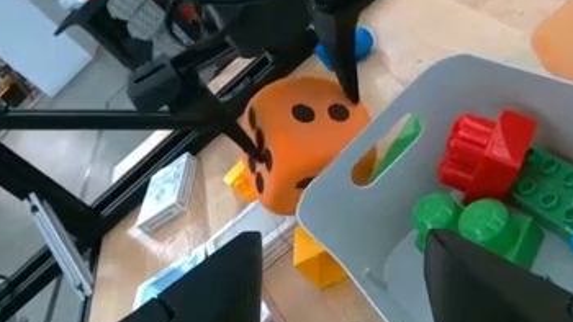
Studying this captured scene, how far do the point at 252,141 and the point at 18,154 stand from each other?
40.7 cm

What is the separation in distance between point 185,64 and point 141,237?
1.145 ft

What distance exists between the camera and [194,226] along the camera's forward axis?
56.2cm

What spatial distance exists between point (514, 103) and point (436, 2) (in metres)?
0.277

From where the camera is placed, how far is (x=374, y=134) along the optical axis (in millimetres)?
319

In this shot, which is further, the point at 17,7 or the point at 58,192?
the point at 17,7

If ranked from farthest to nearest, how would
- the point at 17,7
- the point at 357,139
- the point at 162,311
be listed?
the point at 17,7 > the point at 357,139 > the point at 162,311

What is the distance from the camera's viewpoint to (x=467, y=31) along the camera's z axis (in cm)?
46.1

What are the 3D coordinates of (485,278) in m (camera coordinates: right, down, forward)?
(0.030, 0.018, 0.079)

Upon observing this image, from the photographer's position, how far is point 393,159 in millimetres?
336

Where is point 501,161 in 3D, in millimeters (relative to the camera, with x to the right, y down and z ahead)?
(110, 0, 268)

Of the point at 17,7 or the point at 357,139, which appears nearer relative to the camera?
the point at 357,139

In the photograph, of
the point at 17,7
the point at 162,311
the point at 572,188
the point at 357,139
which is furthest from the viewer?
the point at 17,7

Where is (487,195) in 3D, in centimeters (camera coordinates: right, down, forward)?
(11.1, 1.9, 29.1)

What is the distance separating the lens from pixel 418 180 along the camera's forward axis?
335 mm

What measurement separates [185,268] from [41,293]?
1.255 feet

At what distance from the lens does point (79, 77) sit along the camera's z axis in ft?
15.955

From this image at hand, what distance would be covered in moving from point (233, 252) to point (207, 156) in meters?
0.572

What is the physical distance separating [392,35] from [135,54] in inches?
131.75

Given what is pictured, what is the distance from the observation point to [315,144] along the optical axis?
0.367 metres

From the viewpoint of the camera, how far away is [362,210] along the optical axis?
331 mm

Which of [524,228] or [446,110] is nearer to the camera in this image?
[524,228]

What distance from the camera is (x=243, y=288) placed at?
0.081 metres
